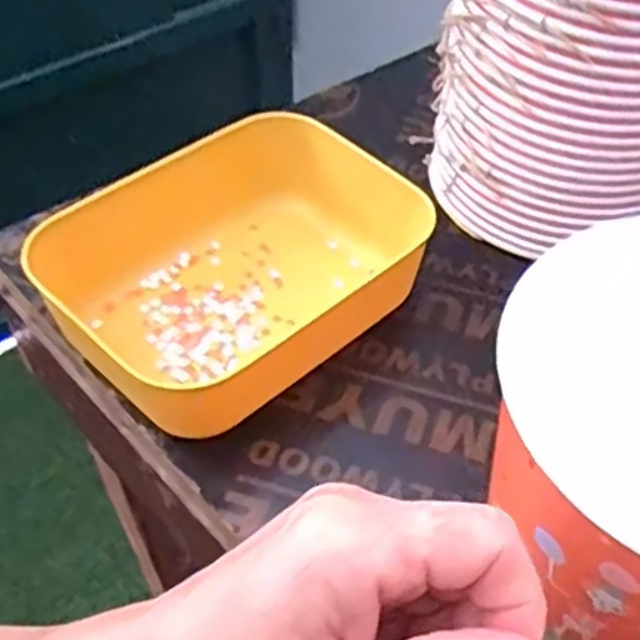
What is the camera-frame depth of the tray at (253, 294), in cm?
44.7
